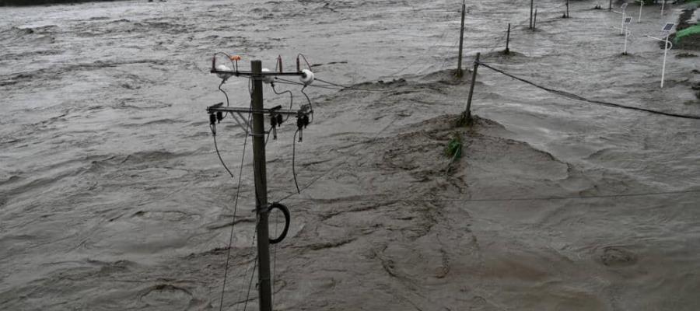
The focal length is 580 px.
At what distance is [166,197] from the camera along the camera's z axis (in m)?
15.0

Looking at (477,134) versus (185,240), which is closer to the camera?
(185,240)

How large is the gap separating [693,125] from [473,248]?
34.0 ft

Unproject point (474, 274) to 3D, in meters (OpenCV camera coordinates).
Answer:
(2.43, 2.31, 11.27)

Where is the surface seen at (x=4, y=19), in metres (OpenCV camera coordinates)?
(-30.28, -11.96, 50.66)

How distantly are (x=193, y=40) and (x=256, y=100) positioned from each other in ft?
105

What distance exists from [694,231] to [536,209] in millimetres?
3195

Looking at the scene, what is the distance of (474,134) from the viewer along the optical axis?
1719 cm

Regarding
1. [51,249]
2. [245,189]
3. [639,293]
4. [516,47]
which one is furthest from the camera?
[516,47]

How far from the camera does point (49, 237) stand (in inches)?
520

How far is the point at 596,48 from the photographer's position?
1195 inches

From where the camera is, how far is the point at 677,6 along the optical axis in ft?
147

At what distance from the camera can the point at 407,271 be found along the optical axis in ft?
37.3

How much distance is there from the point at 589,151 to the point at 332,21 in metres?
32.4

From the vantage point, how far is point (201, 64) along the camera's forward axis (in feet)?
99.8

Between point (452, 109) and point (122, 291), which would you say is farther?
point (452, 109)

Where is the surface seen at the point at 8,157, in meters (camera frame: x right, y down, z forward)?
(-10.65, 0.06, 18.06)

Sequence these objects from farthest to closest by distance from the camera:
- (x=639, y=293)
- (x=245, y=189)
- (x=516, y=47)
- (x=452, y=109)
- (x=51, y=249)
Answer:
(x=516, y=47) → (x=452, y=109) → (x=245, y=189) → (x=51, y=249) → (x=639, y=293)

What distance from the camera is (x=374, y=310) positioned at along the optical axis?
1030 centimetres

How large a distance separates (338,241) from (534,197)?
4.94 m

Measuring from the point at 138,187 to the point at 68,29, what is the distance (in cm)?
3232

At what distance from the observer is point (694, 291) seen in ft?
34.3
